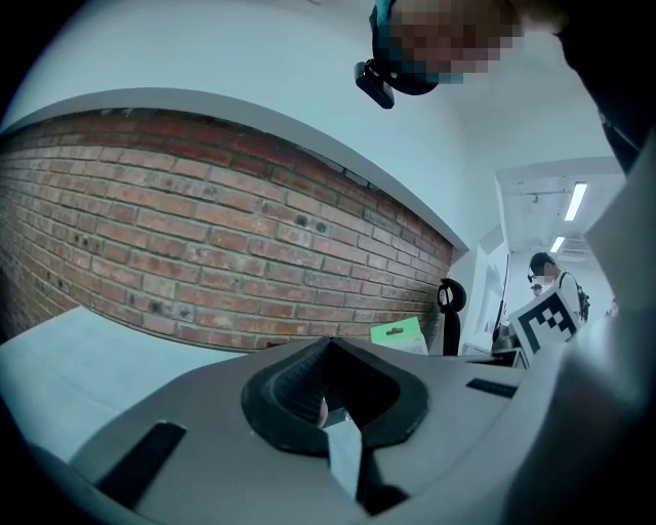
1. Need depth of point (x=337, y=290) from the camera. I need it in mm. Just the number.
548
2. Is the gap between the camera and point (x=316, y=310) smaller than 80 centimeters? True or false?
true
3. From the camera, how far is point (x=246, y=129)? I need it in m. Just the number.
0.365
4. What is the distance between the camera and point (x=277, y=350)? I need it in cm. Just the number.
8.7
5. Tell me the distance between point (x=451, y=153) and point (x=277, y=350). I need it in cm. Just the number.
125.5
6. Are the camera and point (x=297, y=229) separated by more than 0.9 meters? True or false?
false
